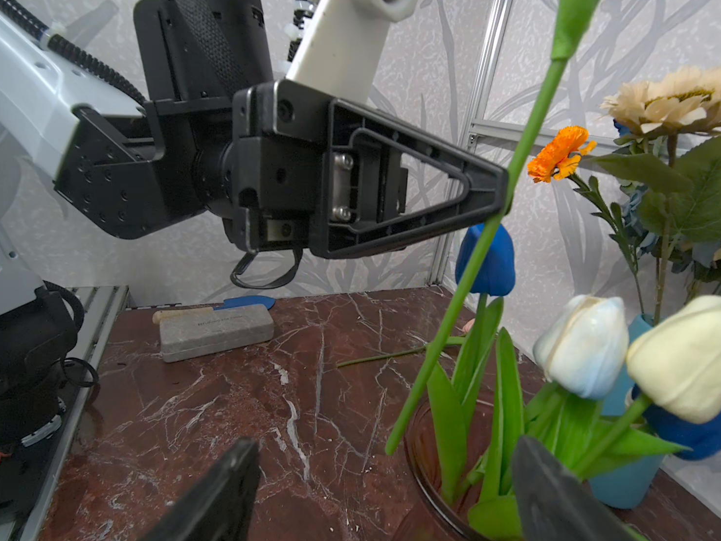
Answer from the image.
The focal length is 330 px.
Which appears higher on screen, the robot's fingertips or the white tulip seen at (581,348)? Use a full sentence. In the picture, the white tulip seen at (581,348) appears higher than the robot's fingertips.
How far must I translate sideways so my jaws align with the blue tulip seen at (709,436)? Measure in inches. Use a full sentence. The lateral move that lines the hand up with the blue tulip seen at (709,436) is 5.3 in to the right.
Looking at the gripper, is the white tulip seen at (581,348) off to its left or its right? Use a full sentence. The lateral correction needed for the white tulip seen at (581,348) is to the right.
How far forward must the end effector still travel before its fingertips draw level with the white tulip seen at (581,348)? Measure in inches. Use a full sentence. Measured along the approach axis, the fingertips are short of the white tulip seen at (581,348) by 1.8 in.
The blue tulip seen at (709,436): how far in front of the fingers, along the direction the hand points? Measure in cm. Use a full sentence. The forward offset of the blue tulip seen at (709,436) from the gripper's fingertips along the gripper's axis is 2.7 cm.
